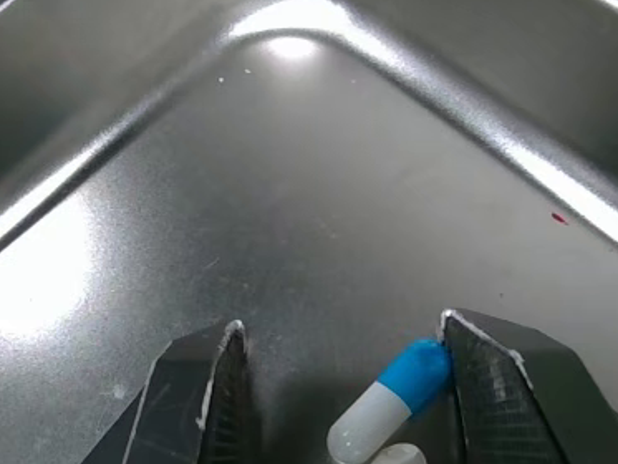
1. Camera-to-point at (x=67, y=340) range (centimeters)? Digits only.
10.7
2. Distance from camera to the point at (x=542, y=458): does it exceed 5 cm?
yep
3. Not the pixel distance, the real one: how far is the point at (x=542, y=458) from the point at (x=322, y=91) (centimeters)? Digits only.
8.1
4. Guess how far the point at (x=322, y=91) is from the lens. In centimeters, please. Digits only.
12.8
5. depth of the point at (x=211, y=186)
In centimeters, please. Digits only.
12.0
